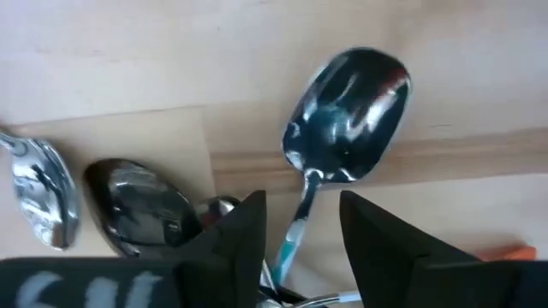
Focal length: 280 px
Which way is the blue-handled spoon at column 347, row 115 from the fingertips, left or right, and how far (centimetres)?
Close to 1.4 centimetres to the right.
